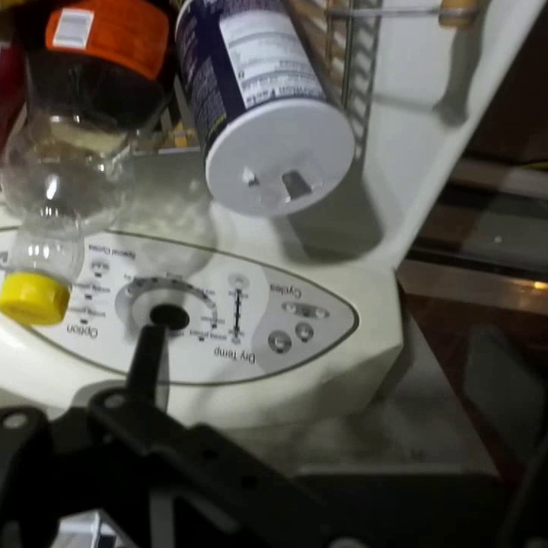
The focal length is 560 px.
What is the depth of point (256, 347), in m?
0.490
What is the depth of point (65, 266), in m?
0.295
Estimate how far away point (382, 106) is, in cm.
48.2
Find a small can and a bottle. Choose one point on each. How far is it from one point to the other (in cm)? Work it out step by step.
Small can: at (275, 134), depth ≈ 29.3 cm
Bottle: at (45, 261), depth ≈ 28.8 cm
Gap in the image plane ≈ 13.7 cm
Depth gap = 29.3 − 28.8 = 0.5 cm
Straight-line distance = √(gap in the image plane² + depth gap²) = √(13.7² + 0.5²) = 13.7 cm
